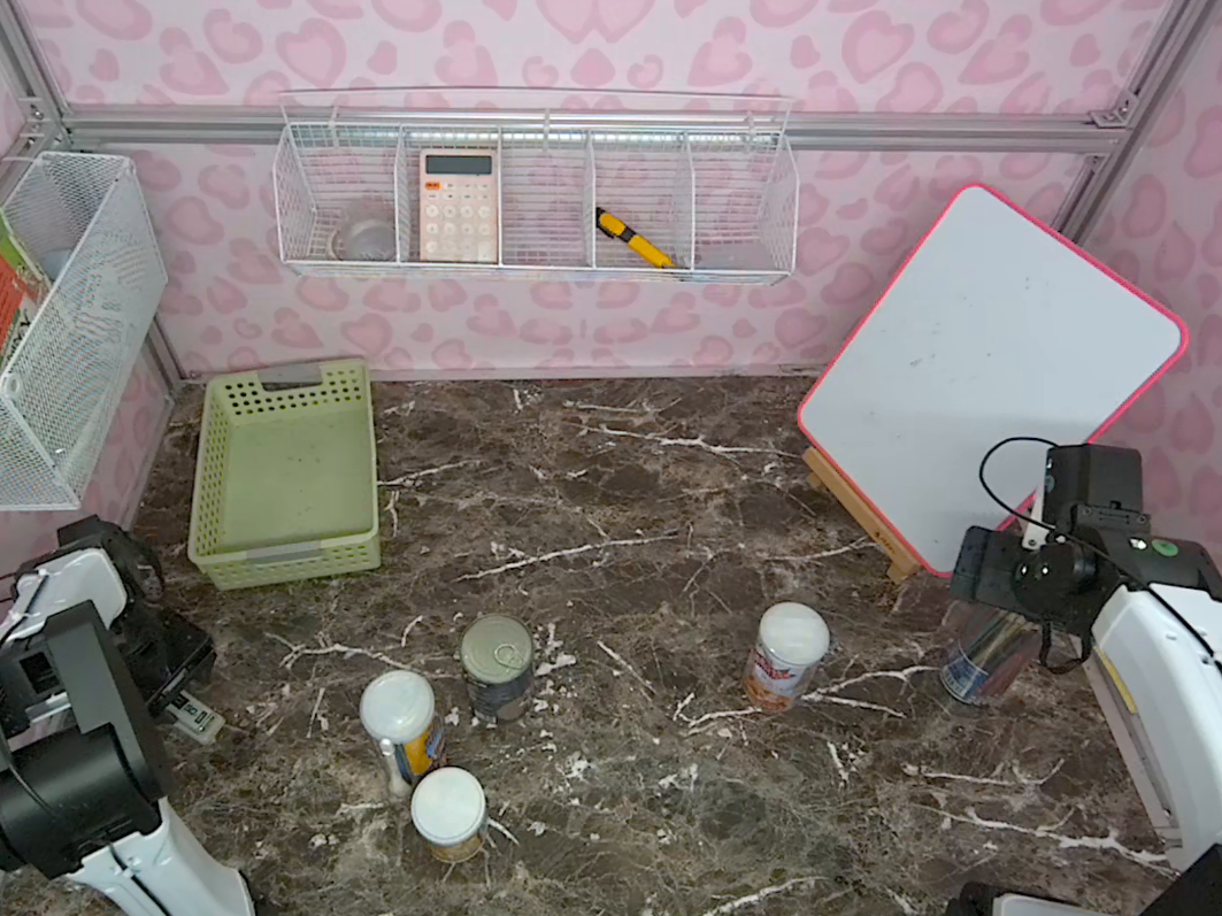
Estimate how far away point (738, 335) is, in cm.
122.8
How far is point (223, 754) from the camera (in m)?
0.892
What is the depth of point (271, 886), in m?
0.811
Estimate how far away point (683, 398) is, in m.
1.210
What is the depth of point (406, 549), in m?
1.048
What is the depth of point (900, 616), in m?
0.988
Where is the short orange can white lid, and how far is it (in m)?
(448, 802), 0.787 m
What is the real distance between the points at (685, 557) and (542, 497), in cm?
19.8
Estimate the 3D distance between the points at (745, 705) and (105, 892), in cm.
62.2
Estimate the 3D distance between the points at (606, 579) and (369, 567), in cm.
28.0
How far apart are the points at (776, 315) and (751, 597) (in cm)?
41.8
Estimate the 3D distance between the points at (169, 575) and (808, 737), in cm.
75.1
